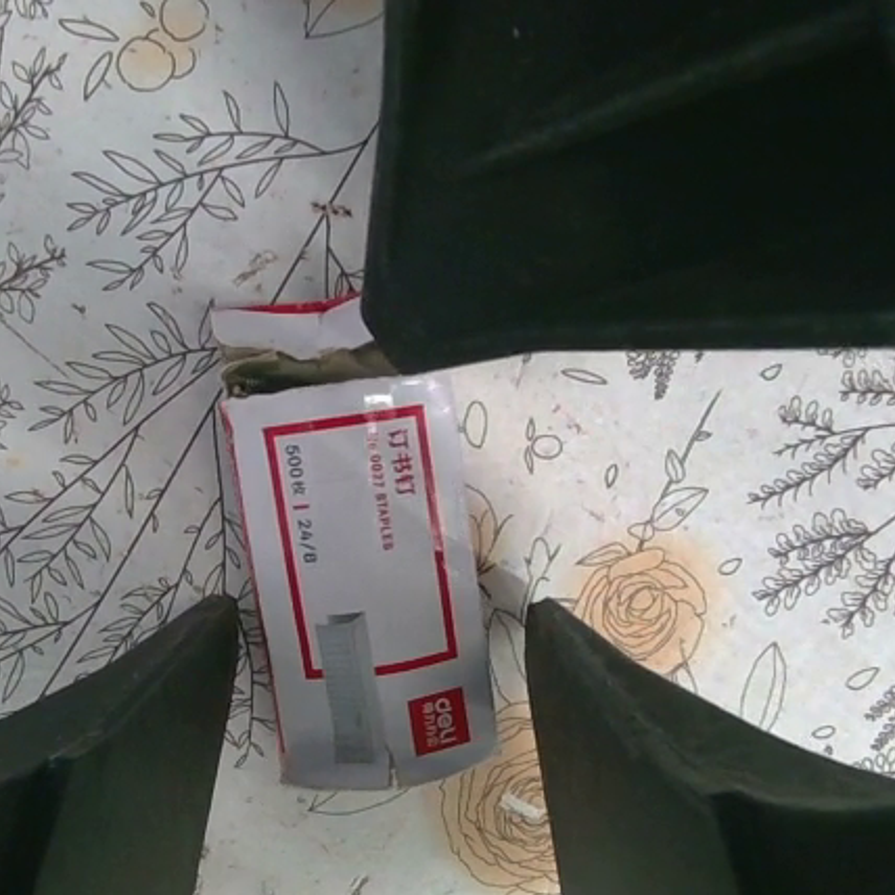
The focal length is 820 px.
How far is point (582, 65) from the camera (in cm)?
7.5
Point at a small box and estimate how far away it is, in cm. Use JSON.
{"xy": [348, 469], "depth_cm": 13.0}
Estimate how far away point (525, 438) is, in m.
0.151
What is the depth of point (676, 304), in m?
0.082
